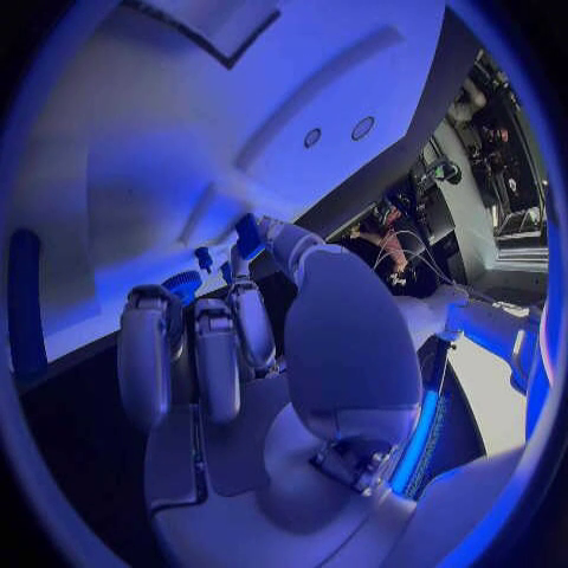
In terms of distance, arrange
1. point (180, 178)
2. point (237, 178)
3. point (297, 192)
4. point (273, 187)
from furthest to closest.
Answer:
point (297, 192), point (273, 187), point (237, 178), point (180, 178)

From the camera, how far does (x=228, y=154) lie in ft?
0.233

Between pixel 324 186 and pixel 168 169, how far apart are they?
6.19 inches

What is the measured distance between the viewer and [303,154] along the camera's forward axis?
0.306 ft

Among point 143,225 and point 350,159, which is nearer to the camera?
point 143,225

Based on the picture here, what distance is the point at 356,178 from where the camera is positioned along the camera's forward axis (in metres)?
0.200

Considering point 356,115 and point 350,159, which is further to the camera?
point 350,159

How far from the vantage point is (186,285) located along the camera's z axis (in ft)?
0.522

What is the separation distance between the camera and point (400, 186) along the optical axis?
1.294ft

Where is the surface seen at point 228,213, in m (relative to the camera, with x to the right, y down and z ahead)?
(-0.037, -0.041, 0.110)

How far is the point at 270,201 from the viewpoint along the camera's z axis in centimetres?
12.9

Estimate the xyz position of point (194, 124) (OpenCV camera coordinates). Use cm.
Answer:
(-3.3, -4.9, 4.5)

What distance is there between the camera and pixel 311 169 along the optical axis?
11.8 centimetres

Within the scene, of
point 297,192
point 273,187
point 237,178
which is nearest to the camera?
point 237,178

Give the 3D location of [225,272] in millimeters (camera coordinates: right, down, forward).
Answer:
(-76, -11, 216)

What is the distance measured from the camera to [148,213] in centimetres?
6.6

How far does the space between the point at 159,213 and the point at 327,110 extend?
103mm

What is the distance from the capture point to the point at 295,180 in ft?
0.396

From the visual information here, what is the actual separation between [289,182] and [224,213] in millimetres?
55

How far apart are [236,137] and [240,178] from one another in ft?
0.080

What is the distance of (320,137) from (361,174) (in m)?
0.155

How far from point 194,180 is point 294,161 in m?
0.064

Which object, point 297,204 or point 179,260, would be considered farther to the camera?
point 297,204
